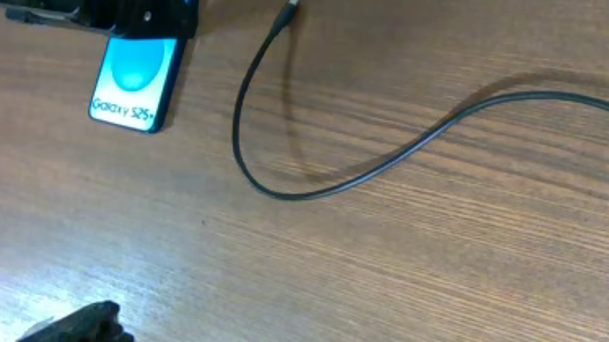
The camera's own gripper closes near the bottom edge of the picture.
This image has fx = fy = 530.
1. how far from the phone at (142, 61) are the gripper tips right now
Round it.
Looks like 38 cm.
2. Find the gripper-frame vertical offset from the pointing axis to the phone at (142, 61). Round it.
Shift 4 cm down.
